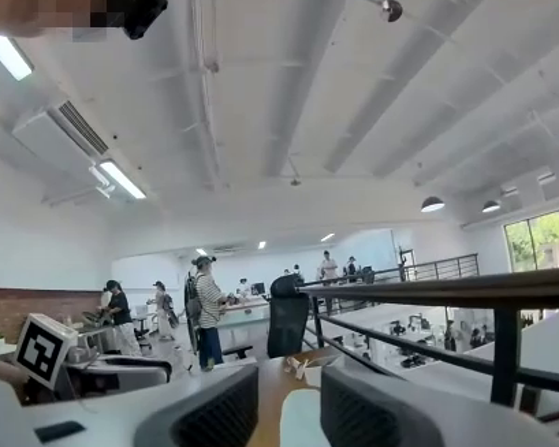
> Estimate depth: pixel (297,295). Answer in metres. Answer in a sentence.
Pixel (297,295) is at a depth of 1.34 metres.
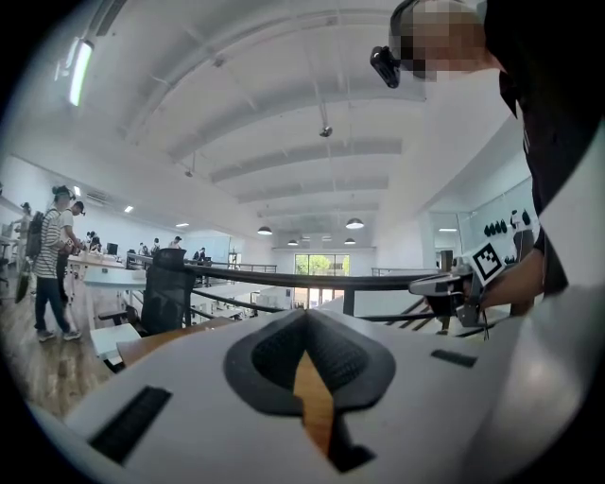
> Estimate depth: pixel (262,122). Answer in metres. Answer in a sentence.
Pixel (262,122) is at a depth of 2.08 metres.
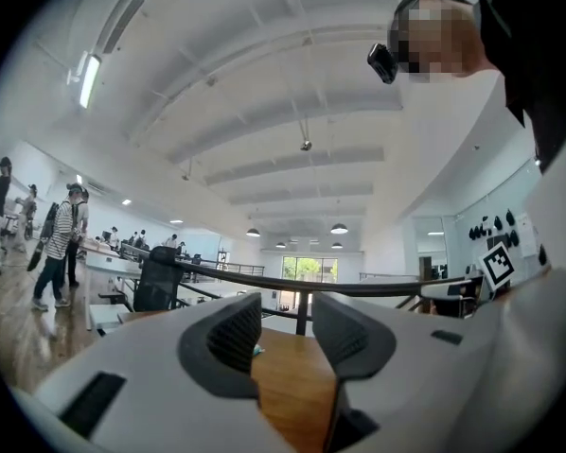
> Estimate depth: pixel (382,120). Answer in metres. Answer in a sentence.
Pixel (382,120) is at a depth of 1.94 metres.
